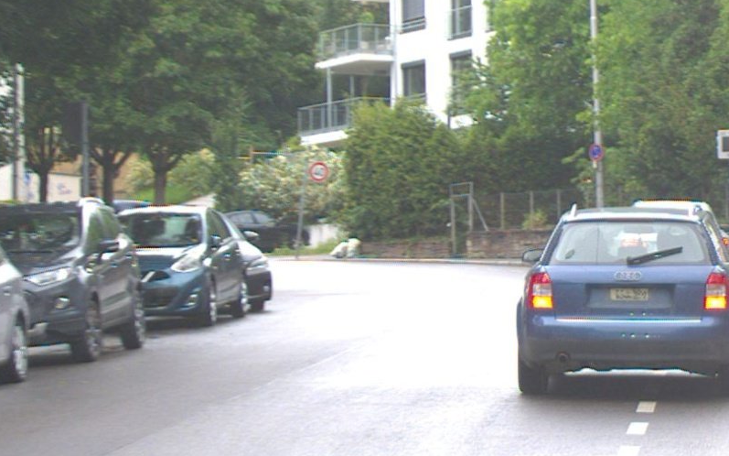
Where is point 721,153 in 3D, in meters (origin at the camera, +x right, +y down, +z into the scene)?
(8.27, -1.72, 72.74)

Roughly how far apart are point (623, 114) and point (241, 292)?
39.1 m

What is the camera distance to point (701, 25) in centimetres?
7722

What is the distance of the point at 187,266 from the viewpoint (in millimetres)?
38729

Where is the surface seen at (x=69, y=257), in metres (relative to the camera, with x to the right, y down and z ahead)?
(-2.95, 0.29, 31.40)

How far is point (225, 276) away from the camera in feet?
127

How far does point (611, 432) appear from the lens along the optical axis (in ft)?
66.7

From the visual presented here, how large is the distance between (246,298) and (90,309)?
8349 mm

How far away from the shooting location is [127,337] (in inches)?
1253

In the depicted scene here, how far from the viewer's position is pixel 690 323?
2250cm

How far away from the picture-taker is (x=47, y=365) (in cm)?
2822

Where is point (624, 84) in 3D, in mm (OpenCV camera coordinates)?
(6501, -3557, 78390)

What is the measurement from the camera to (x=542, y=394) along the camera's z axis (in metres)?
23.5

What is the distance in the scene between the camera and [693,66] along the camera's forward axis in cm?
7364
